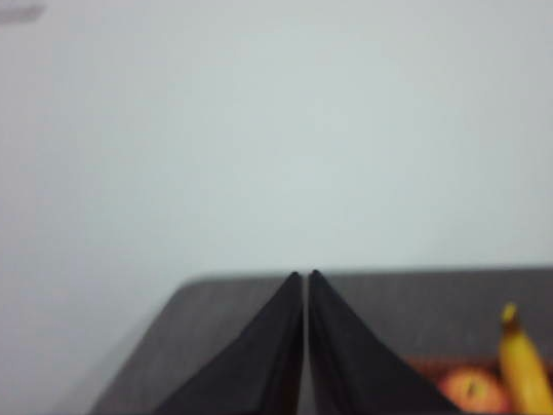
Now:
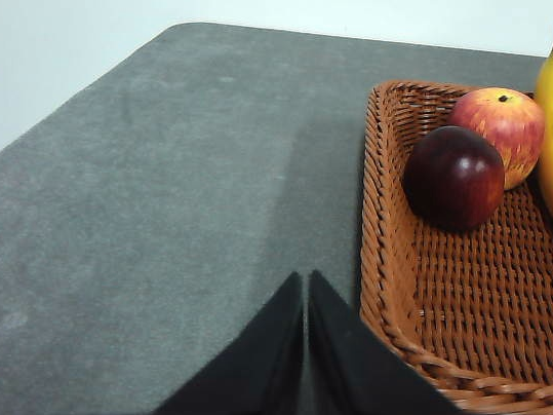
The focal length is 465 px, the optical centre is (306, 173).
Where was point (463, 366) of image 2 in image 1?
out of view
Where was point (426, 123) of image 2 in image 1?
hidden
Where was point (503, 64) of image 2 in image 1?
[477, 284]
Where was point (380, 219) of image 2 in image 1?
out of view
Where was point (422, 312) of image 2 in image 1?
out of view
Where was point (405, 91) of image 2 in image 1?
hidden
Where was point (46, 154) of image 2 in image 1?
out of view
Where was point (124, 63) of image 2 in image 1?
[140, 349]
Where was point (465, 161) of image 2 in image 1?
out of view
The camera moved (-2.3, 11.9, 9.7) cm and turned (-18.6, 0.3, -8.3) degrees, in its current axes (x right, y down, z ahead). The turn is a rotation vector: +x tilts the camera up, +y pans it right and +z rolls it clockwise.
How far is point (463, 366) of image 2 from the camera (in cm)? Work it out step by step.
Same point in image 1: out of view, so can't triangulate
Depth by eye ≈ 22.8 cm
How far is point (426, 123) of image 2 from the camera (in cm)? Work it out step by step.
Same point in image 1: hidden, so can't triangulate
Depth by eye ≈ 40.2 cm
